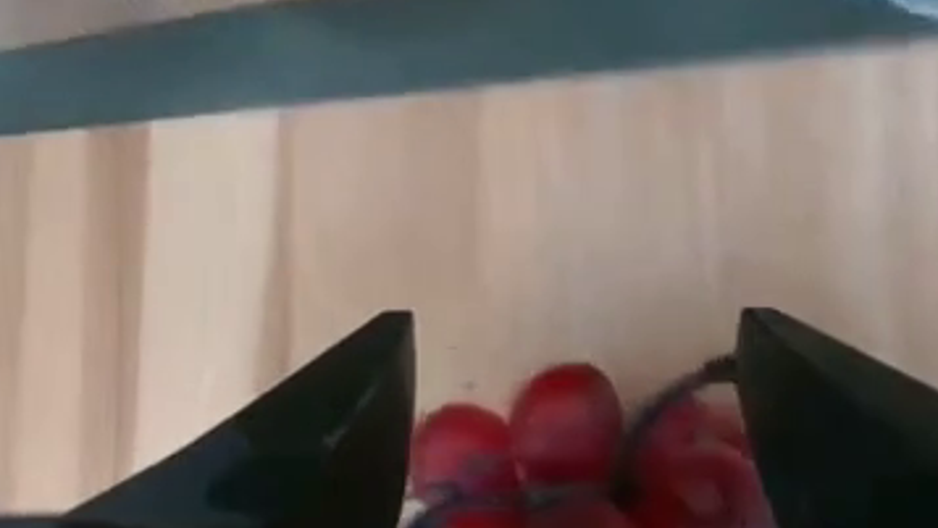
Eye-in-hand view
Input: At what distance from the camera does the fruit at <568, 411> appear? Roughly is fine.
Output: 0.13 meters, roughly.
